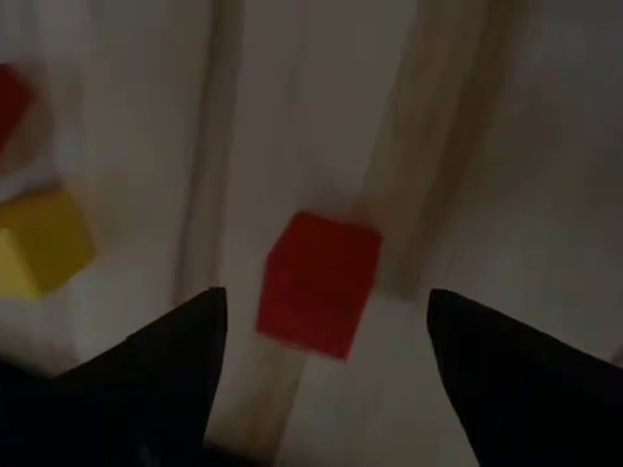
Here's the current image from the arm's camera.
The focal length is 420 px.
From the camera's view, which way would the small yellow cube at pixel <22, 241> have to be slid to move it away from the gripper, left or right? Left
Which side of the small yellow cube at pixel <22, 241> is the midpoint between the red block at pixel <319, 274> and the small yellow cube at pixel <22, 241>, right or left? Right
